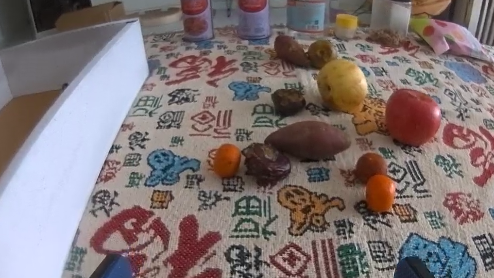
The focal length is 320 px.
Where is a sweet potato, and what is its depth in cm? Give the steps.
Position in the image: (309, 140)
Edge pixels: (265, 140), (349, 140)
Size in the image = 349 - 265 = 84 px
Actual size ≈ 8.8 cm
Distance from the camera = focal length · actual size / size in the image = 320 · 8.8 / 84 = 33.5 cm
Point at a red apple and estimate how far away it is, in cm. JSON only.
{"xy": [412, 112], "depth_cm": 32.2}
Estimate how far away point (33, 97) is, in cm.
46.5
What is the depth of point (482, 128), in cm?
38.1
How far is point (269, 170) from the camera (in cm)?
29.3
